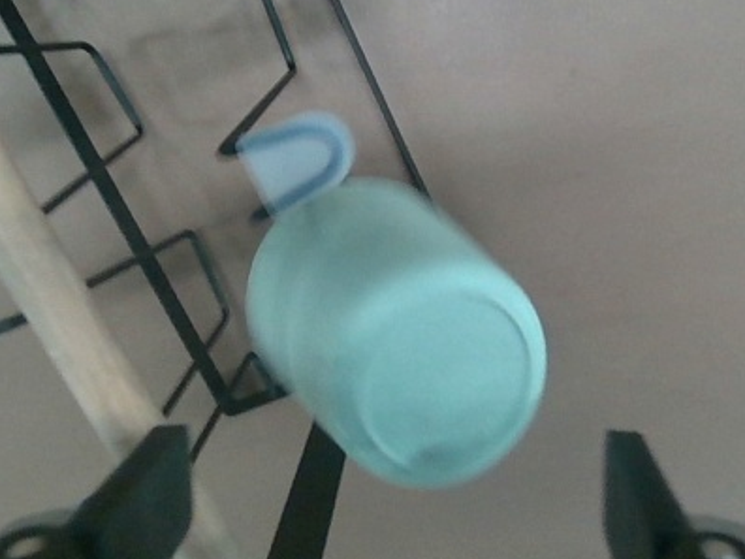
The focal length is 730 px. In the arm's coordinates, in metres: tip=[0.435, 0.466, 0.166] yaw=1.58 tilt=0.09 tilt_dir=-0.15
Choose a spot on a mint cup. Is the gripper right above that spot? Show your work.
Mint cup: at (396, 335)
Going straight down, the gripper lands at: (408, 420)
Offset right in the image ≈ -0.003 m
Offset up in the image ≈ 0.020 m
Image right, in the arm's axes = (cos(yaw), sin(yaw)) = (cos(1.58), sin(1.58)) = (-0.009, 1.000)
Image up, in the arm's axes = (-sin(yaw), cos(yaw)) = (-1.000, -0.009)
Move = offset right × image right + offset up × image up = -0.003 × (-0.009, 1.000) + 0.020 × (-1.000, -0.009) = (-0.020, -0.003) m
Target = tip + move = (0.435, 0.466) + (-0.020, -0.003) = (0.415, 0.463) m
Length of the move = √((-0.020)² + (-0.003)²) = 0.02022 m
Lined up (within 0.02 m)? 0.02022 ≥ 0.02, so no
